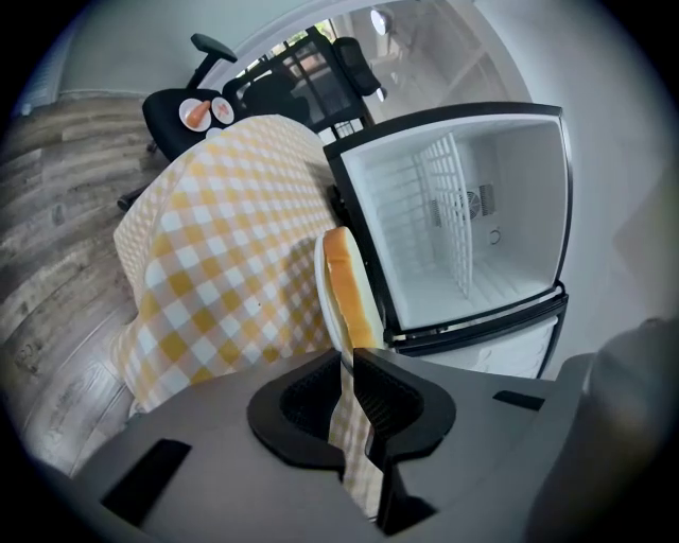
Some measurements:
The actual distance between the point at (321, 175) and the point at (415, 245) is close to 0.328 m.
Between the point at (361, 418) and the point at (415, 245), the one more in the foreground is the point at (361, 418).
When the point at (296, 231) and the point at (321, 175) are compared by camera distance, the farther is the point at (321, 175).
